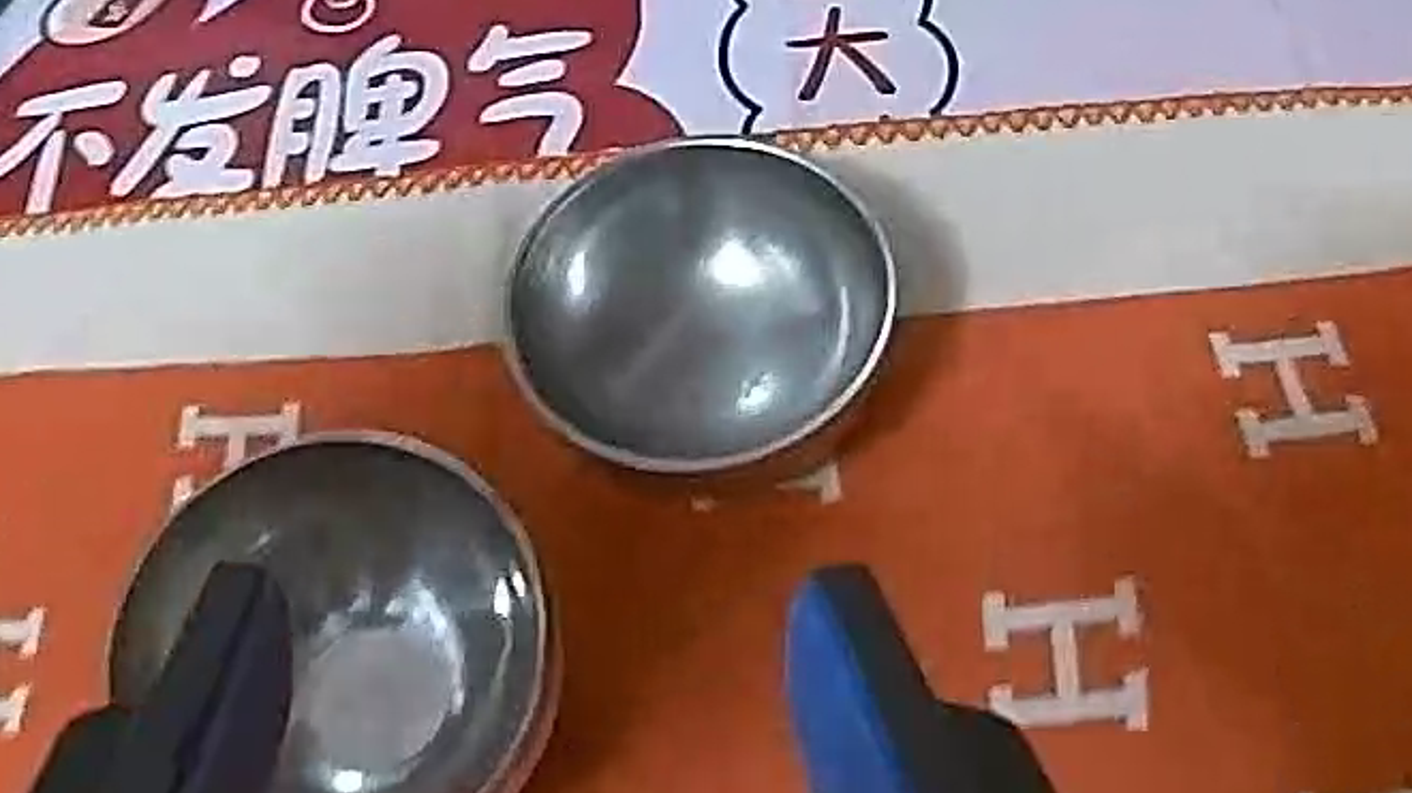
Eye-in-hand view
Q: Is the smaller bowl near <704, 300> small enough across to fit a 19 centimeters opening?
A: Yes.
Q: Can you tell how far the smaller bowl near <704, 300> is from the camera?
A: 38.9 centimeters.
